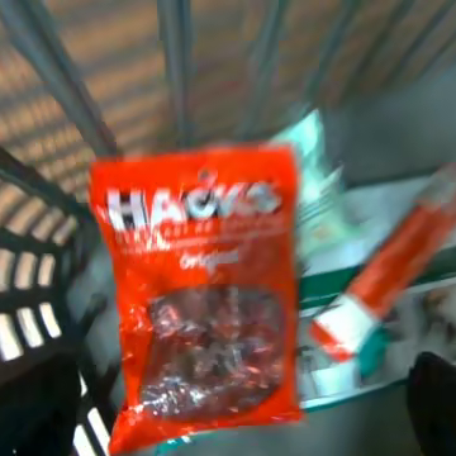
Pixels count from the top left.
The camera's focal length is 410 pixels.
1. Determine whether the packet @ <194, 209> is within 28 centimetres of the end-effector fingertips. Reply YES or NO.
YES
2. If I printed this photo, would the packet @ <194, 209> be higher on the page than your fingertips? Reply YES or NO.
YES
